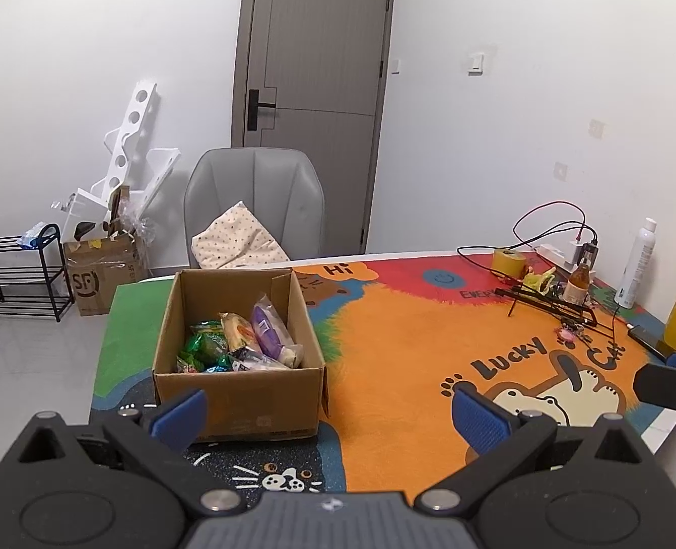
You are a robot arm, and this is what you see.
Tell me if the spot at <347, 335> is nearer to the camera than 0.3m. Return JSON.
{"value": false}
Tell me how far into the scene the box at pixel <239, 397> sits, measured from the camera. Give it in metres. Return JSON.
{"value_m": 0.319}
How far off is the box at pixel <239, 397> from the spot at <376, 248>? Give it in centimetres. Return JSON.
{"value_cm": 214.8}
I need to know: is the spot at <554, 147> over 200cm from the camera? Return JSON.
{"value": false}
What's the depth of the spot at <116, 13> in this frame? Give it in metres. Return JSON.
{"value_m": 1.382}
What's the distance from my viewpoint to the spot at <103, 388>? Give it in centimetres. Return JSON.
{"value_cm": 39.2}
